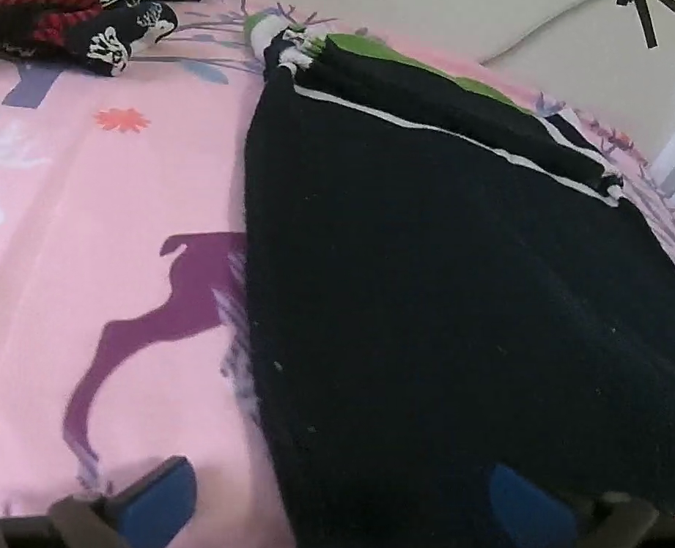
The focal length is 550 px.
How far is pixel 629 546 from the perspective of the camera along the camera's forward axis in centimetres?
6.6

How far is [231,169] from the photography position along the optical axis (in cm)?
27.2

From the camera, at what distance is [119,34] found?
0.301 m

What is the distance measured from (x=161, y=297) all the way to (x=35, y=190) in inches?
3.23

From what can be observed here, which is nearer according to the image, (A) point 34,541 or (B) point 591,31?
(A) point 34,541

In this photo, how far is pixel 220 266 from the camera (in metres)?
0.216

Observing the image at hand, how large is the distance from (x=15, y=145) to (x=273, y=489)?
201 mm

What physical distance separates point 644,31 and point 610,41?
65 mm

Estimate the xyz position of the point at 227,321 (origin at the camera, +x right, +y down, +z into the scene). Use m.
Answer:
(-0.040, 0.017, 0.196)

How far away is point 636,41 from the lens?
669mm

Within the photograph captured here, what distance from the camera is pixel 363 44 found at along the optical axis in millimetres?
522

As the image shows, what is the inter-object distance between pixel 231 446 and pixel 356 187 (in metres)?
0.167

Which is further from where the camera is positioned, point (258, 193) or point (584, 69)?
point (584, 69)

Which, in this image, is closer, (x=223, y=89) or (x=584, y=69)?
(x=223, y=89)

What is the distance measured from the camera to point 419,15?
0.627m

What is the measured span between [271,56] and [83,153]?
7.55 inches

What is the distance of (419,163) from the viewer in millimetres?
336

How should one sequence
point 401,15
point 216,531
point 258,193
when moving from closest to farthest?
point 216,531 < point 258,193 < point 401,15

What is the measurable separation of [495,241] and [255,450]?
0.184 meters

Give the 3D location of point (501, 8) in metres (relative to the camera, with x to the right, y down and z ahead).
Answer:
(0.208, -0.351, 0.628)

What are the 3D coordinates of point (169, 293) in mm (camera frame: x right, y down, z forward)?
(-62, 6, 195)

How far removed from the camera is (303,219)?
0.815ft

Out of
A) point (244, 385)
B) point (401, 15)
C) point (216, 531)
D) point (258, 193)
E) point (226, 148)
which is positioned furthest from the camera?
point (401, 15)
